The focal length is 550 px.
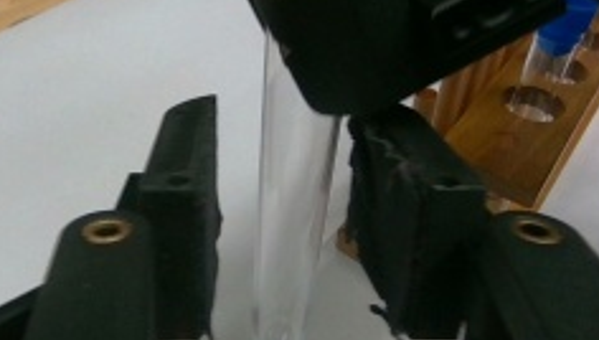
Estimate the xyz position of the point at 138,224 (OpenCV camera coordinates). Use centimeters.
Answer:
(-2.1, 0.7, 7.2)

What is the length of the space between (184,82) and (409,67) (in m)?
0.295

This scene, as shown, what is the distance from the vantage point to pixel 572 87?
0.749ft

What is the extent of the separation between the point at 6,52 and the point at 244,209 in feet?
0.748

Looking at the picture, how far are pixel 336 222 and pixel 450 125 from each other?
0.237ft

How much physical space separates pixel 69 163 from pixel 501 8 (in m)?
0.270

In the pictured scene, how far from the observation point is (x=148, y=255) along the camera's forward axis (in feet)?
0.221

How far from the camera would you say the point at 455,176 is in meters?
0.076

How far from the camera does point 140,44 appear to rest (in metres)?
0.388

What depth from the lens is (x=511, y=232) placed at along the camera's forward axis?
0.242 ft

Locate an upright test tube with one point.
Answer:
[295,189]

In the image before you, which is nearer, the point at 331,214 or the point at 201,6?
the point at 331,214

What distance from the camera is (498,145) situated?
0.203 meters

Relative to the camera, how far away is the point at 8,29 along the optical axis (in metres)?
0.427

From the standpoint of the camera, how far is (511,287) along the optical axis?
6.6 cm

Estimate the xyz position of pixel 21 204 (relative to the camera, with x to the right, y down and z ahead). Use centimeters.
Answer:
(-14.6, 1.8, 27.6)

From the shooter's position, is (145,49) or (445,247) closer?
(445,247)

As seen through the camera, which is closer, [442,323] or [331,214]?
[442,323]
